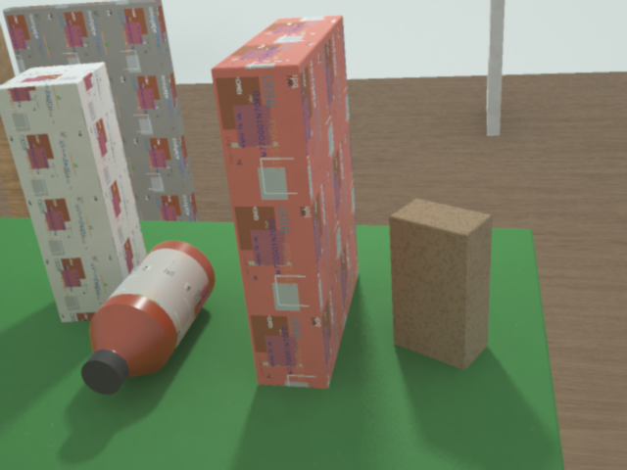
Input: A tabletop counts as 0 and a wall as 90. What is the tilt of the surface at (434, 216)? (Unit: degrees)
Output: 0 deg.
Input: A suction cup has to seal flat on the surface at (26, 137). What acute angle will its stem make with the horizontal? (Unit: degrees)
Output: 0 deg.
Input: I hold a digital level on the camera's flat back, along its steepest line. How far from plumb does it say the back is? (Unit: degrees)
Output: 26 deg.
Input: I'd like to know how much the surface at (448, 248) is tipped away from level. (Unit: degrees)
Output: 90 deg.
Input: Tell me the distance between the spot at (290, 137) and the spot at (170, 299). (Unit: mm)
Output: 184mm.
